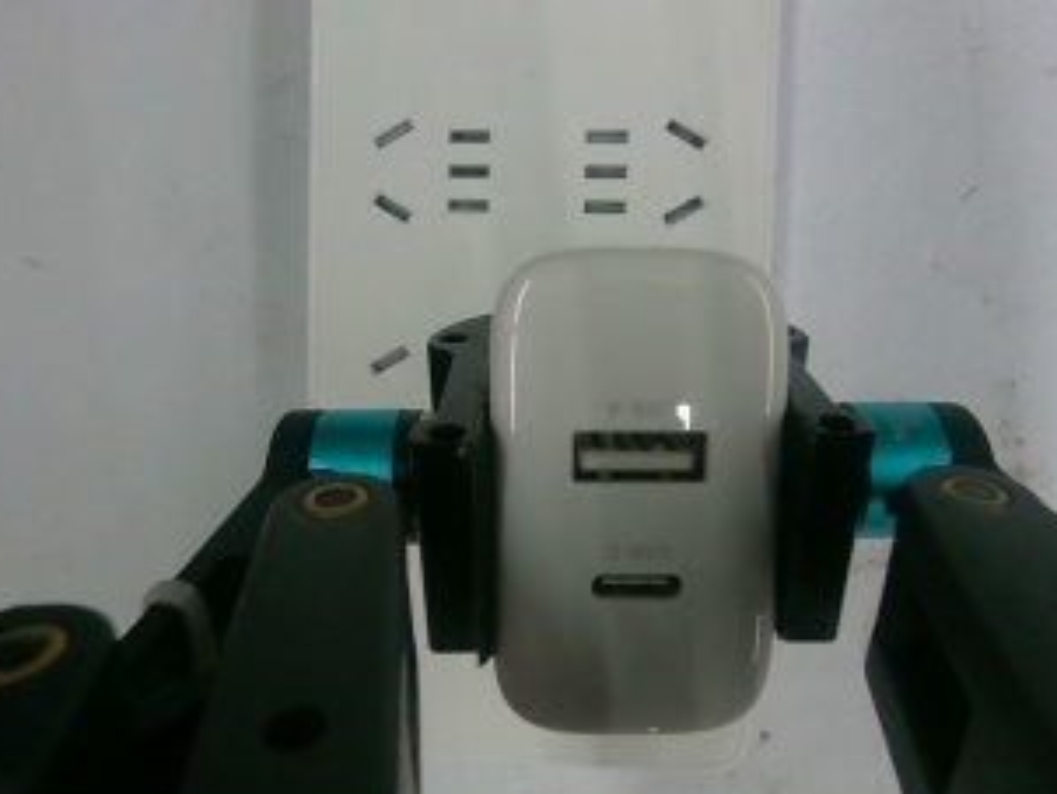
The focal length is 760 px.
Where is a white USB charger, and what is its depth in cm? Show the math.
Location: (638, 505)
Edges: (638, 250), (638, 732)
Size in the image = 732 − 250 = 482 px
Physical size ≈ 6.1 cm
Distance from the camera = focal length × physical size ÷ size in the image = 760 × 6.1 ÷ 482 = 9.6 cm
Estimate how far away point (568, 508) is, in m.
0.094
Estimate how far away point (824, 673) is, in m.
0.168
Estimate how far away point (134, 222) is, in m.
0.176
